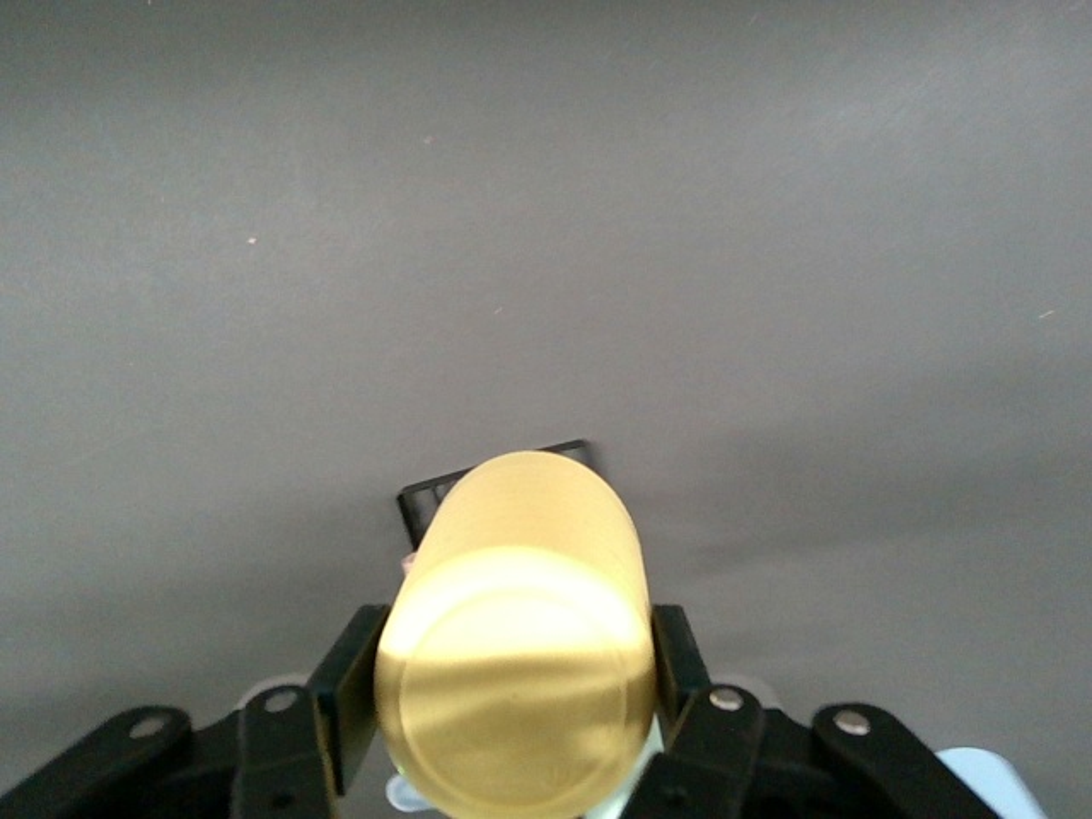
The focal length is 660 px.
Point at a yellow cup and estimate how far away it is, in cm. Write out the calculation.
Location: (517, 666)
Edge pixels: (383, 635), (650, 635)
Size in the image = 650 - 383 = 267 px
Physical size ≈ 5.3 cm
Depth = focal length · physical size / size in the image = 660 · 5.3 / 267 = 13.1 cm
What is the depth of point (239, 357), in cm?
43.4
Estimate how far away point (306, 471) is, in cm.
44.8
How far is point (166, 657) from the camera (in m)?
0.481
